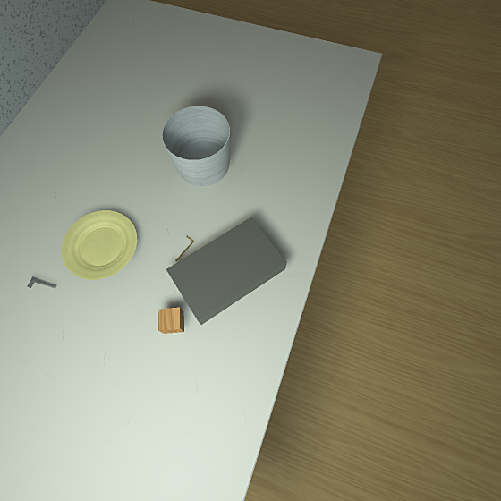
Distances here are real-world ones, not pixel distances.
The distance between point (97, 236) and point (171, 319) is 24.9 centimetres.
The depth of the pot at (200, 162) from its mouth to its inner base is 9.5 centimetres.
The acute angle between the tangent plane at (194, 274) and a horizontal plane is 0 deg.
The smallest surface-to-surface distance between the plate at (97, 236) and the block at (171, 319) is 11.8 centimetres.
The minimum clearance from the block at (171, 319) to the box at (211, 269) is 1.4 centimetres.
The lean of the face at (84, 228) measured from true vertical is 68 deg.
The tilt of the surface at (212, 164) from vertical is 2 deg.
